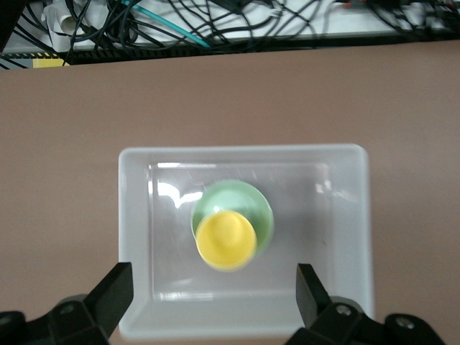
Input: Horizontally speaking, is the pale green bowl located at 240,205 right of the tool tip? (Y/N)
Output: Y
Input: What is the depth gap between the gripper fingertips and the yellow cup located at 226,241, along the approach direction only? Tell me briefly.
Output: 19.9 cm ahead.
Input: Along the gripper's forward direction, how far do the fingertips have left to the pale green bowl located at 240,205? Answer in a sentence.
Output: I'd say 25.1 cm.
